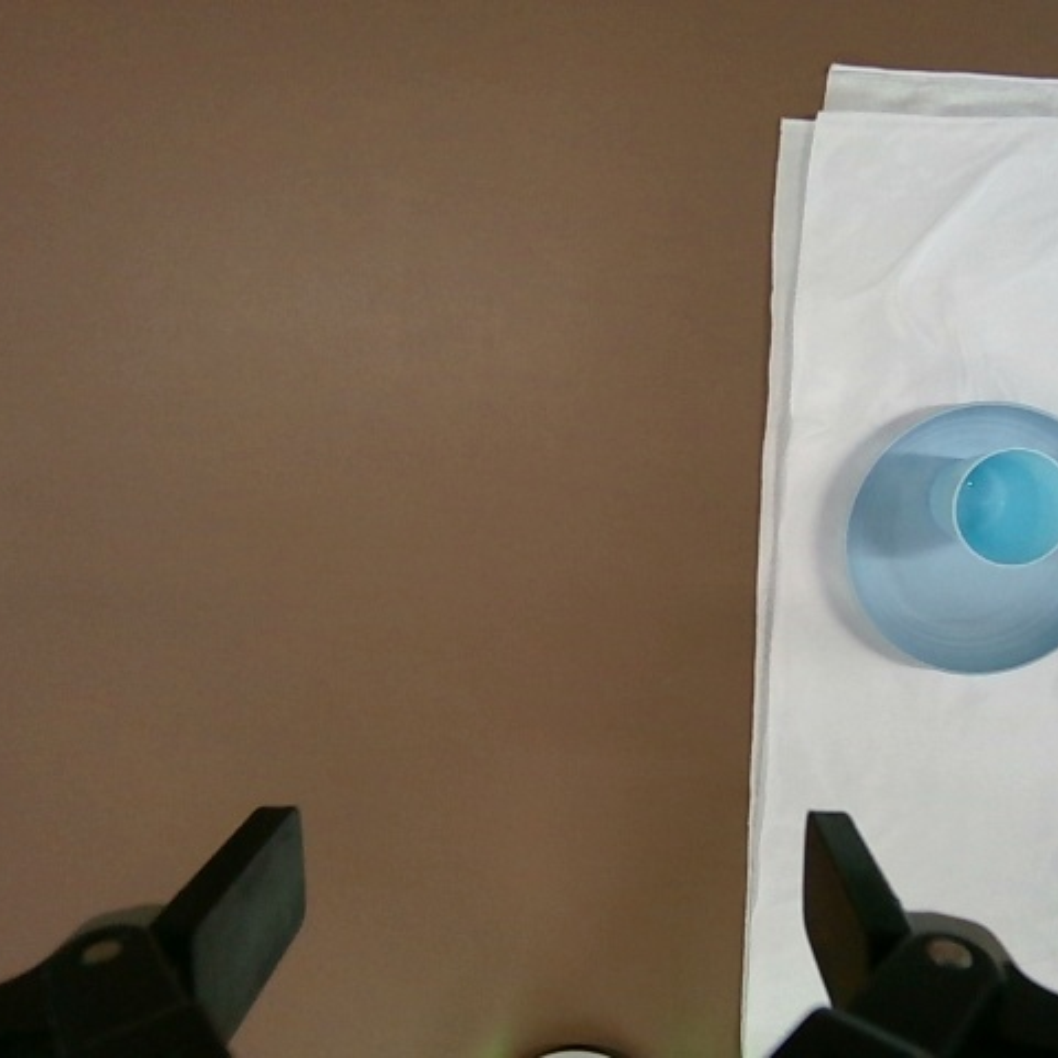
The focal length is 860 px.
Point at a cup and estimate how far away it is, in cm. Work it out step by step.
Position in the image: (1003, 501)
Opposite edges: (1002, 450), (1002, 565)
Size in the image = 565 − 450 = 115 px
True size ≈ 8.1 cm
Depth = focal length × true size ÷ size in the image = 860 × 8.1 ÷ 115 = 60.6 cm
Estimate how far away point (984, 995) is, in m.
0.098
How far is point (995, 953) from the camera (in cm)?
11.1
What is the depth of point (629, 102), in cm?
59.0
